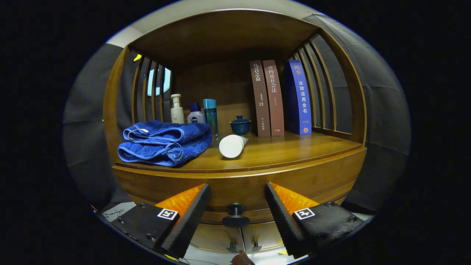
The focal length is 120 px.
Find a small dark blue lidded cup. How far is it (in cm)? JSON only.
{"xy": [240, 125], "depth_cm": 36.8}
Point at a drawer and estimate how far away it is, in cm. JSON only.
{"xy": [243, 183], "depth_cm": 13.1}
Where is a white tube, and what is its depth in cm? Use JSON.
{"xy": [232, 145], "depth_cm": 18.3}
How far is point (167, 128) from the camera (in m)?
0.189
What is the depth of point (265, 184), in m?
0.131
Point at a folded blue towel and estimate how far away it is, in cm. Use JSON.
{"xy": [163, 141], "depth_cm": 16.8}
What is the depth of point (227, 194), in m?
0.132
